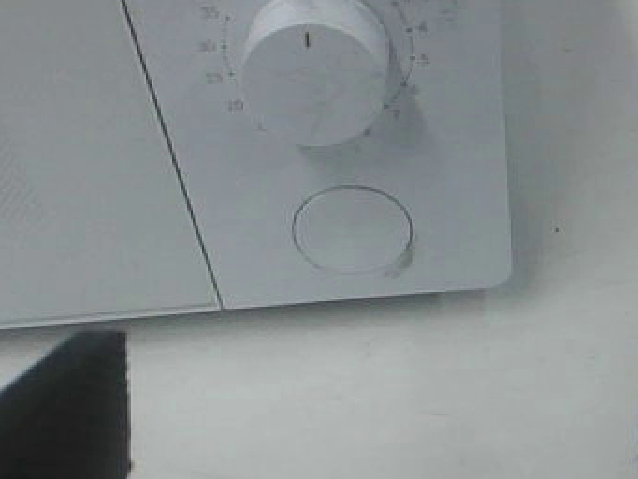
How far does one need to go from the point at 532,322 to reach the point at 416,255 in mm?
49

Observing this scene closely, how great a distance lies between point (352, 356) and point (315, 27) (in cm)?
12.5

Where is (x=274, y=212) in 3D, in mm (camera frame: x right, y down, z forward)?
(-13, -8, 275)

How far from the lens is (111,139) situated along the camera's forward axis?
0.859ft

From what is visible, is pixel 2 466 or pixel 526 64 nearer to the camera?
pixel 2 466

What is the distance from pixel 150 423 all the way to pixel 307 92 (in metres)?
0.125

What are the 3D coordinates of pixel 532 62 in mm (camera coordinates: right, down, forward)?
(97, -80, 414)

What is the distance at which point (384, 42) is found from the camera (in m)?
0.227

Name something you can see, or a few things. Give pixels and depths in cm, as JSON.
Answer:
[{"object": "timer knob", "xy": [315, 68], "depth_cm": 22.1}]

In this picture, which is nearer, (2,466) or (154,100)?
(2,466)

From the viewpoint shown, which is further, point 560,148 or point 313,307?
point 560,148

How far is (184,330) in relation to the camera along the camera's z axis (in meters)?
0.323

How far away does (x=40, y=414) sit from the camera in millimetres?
97

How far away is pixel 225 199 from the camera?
0.895ft

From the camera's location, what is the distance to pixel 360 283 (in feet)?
0.961

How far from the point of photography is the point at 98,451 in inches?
4.36

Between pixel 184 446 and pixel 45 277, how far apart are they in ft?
0.223

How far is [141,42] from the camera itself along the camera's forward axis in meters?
0.240
